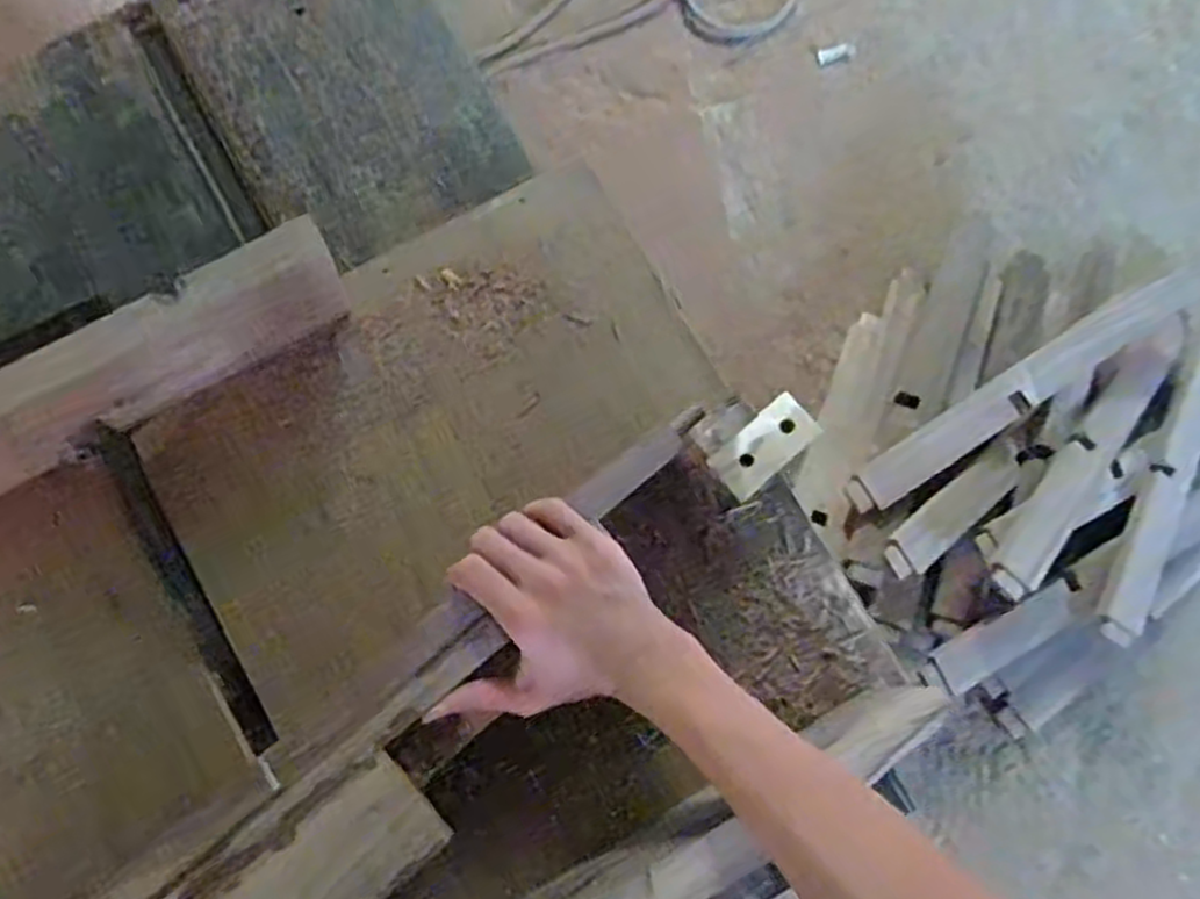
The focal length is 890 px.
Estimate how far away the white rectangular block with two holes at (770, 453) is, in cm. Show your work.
Opposite edges: (723, 484), (805, 410)
Real size ≈ 7.2 cm
Size in the image = sqrt((805 - 723)^2 + (484 - 410)^2) = 110 px
Depth = focal length * real size / size in the image = 890 * 7.2 / 110 = 58.3 cm
